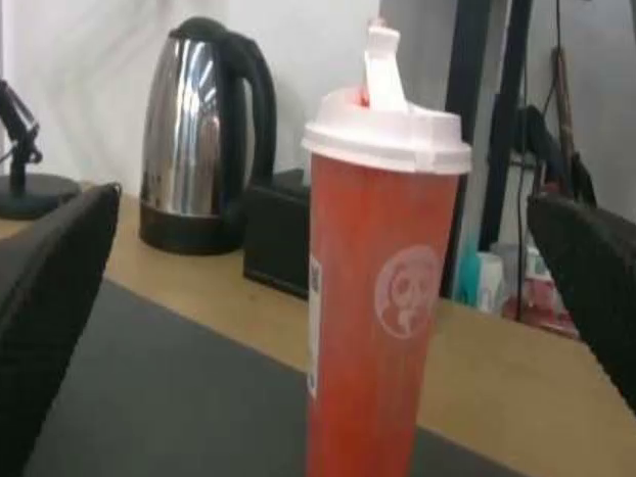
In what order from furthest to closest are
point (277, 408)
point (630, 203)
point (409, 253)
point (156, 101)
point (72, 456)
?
1. point (630, 203)
2. point (156, 101)
3. point (277, 408)
4. point (72, 456)
5. point (409, 253)

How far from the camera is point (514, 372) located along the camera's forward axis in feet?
1.714

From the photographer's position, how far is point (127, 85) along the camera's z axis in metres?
0.882

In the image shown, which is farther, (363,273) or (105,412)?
(105,412)

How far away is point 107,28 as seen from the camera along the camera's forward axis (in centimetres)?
88.2

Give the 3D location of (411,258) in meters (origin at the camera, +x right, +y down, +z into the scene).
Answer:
(0.044, 0.007, 0.240)

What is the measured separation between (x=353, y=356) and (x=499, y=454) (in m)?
0.210

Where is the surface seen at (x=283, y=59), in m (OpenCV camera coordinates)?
(-0.051, -0.196, 0.714)

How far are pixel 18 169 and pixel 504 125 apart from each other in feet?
3.298

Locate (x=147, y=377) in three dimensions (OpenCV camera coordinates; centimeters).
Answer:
(-14.3, 8.7, 41.3)

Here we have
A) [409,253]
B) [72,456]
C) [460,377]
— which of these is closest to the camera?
[409,253]

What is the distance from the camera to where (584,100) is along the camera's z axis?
2425mm

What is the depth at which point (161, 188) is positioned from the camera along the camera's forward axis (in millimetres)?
664

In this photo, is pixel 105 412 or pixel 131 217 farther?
pixel 131 217

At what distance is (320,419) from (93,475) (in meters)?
0.154

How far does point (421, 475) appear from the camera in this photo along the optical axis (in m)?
0.361

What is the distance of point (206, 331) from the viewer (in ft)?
1.616

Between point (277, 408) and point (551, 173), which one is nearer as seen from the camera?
point (277, 408)

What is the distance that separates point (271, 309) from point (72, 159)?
632 mm

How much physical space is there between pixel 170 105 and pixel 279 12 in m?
0.190

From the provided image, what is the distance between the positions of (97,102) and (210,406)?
697 mm

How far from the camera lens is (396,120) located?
23.1 cm

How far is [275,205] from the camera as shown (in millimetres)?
589
